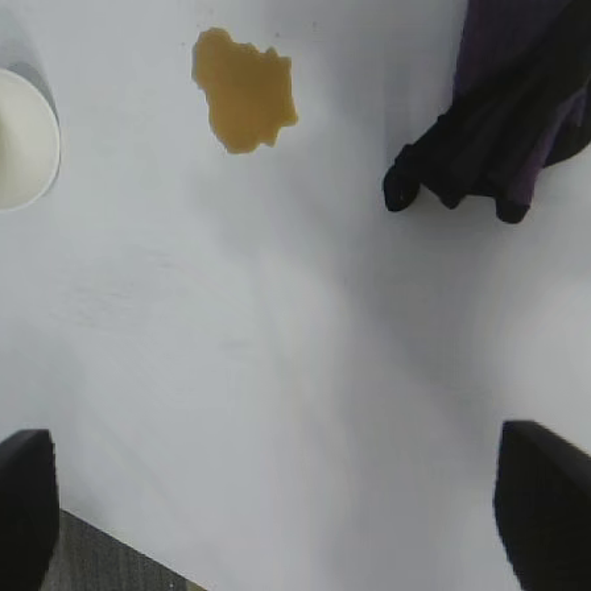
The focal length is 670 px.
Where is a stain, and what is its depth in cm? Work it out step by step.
Pixel: (246, 89)
Endpoints: (238, 42), (251, 152)
Size in pixels = sqrt((251 - 238)^2 + (152 - 42)^2) = 111 px
Actual size ≈ 5.4 cm
Distance from the camera = focal length * actual size / size in pixels = 670 * 5.4 / 111 = 32.6 cm
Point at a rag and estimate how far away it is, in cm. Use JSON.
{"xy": [509, 112], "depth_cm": 23.9}
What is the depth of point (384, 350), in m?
0.32
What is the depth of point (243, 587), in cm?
39.7
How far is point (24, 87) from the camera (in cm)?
42.5
